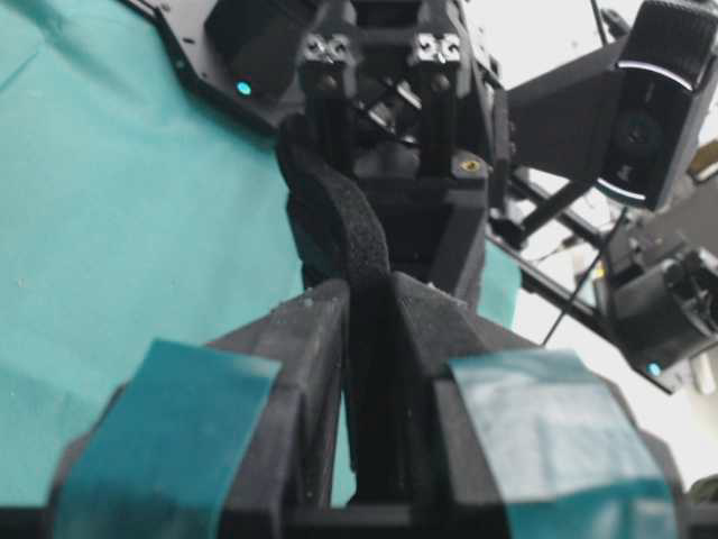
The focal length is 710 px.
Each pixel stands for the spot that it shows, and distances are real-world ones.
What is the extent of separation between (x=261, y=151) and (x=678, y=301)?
448 millimetres

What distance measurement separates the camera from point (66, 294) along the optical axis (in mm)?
396

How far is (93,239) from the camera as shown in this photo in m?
0.429

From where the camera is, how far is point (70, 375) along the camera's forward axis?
36.9 centimetres

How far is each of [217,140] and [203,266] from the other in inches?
5.29

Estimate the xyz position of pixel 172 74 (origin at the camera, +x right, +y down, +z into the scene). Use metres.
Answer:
(-0.143, -0.153, 0.578)

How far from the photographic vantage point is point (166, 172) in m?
0.503

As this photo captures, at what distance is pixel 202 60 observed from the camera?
0.587 m

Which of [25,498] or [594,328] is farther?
[594,328]

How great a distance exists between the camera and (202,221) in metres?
0.496

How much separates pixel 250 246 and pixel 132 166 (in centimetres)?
9.7

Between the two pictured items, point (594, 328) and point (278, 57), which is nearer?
point (278, 57)

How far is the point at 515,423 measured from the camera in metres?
0.070

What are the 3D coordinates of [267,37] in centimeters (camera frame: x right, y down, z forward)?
(-6.6, -18.3, 57.8)

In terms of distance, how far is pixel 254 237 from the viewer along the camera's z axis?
20.45 inches

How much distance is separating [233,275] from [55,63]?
0.649ft
